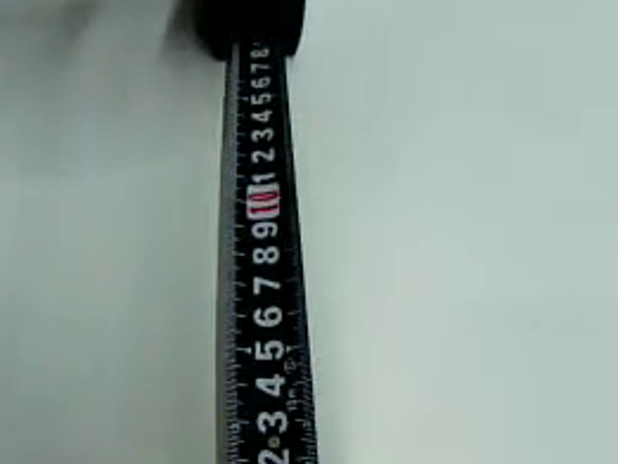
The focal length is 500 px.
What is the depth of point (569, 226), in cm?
16.6
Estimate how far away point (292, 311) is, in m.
0.13
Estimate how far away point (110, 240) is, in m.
0.17
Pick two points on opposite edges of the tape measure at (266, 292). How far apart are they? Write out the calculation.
Real size ≈ 2.2 cm
Edge pixels: (220, 293), (303, 292)
Size in the image = √((303 − 220)² + (293 − 292)²) = 83 px
